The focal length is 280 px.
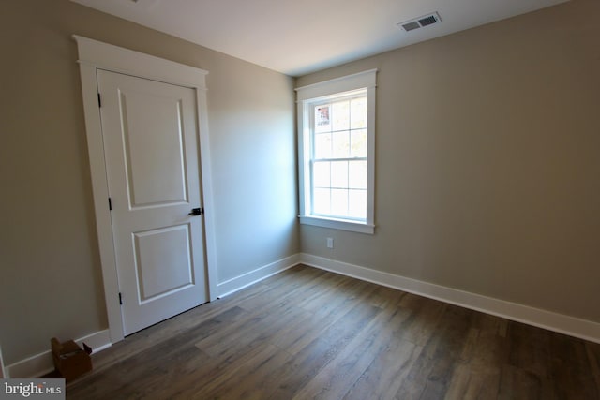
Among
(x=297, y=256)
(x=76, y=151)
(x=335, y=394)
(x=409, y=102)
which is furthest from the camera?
(x=297, y=256)

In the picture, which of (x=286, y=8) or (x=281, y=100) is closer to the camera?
(x=286, y=8)

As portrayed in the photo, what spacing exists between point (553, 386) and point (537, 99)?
6.63 feet

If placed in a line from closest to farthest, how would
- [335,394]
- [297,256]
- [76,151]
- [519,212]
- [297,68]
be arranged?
[335,394] → [76,151] → [519,212] → [297,68] → [297,256]

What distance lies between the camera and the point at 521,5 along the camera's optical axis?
205 cm

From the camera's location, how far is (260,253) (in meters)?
3.37

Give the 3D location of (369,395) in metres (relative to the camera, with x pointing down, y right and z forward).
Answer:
(1.17, 0.42, 1.65)

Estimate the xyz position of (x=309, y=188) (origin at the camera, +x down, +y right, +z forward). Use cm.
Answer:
(-15, 14, 380)

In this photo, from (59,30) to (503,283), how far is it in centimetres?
394

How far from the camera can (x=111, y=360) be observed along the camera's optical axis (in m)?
2.01

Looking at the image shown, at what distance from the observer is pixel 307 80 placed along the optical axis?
11.6 ft

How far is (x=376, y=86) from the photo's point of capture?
9.73 ft

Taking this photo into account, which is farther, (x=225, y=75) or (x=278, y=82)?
(x=278, y=82)

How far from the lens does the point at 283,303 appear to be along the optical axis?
2.80 meters

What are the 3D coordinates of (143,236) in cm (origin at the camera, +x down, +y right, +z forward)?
(31, -133, 235)

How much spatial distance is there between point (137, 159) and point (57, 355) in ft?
4.78

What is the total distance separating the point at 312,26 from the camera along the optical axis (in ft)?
7.57

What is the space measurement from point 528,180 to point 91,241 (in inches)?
137

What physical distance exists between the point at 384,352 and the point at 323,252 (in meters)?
1.74

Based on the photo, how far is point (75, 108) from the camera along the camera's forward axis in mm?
1950

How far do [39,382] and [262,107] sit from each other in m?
2.98

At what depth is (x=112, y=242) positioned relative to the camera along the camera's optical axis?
2148 mm

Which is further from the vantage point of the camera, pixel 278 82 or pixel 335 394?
pixel 278 82
